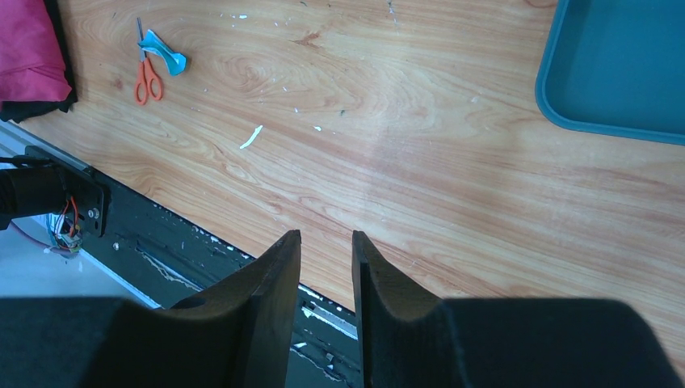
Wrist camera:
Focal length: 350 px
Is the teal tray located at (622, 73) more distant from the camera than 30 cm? No
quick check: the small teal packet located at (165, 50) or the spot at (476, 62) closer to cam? The spot at (476, 62)
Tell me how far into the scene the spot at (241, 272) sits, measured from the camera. Approximately 9.7 cm
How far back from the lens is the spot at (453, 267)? Approximately 24.9 cm
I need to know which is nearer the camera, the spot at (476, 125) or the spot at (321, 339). The spot at (476, 125)
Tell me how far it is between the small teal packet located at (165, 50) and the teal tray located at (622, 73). Approximately 37.6 cm
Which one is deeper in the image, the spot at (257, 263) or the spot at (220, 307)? The spot at (257, 263)
